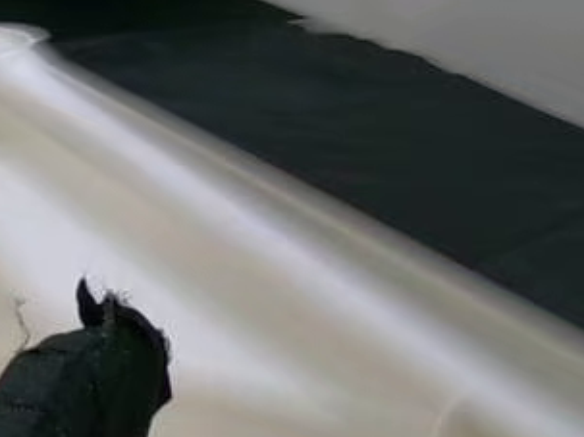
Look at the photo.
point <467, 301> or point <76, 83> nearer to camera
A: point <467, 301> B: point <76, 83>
A: point <467, 301>
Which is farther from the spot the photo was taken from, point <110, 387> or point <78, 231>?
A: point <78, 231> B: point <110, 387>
A: point <78, 231>
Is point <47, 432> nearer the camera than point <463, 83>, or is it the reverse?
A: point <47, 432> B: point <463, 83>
A: point <47, 432>
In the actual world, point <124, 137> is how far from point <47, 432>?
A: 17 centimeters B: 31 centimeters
B: 31 centimeters
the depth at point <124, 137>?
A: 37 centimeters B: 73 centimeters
A: 37 centimeters
